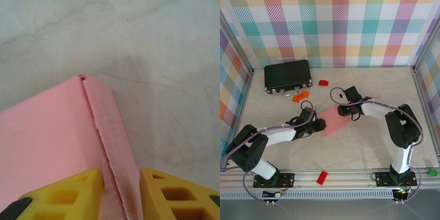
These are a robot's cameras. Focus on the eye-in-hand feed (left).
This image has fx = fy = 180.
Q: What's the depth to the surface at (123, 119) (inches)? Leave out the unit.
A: 5.2
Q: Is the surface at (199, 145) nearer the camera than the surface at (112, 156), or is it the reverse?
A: surface at (112, 156)
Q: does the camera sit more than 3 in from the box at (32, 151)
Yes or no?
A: yes
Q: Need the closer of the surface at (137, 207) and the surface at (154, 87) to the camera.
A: surface at (137, 207)
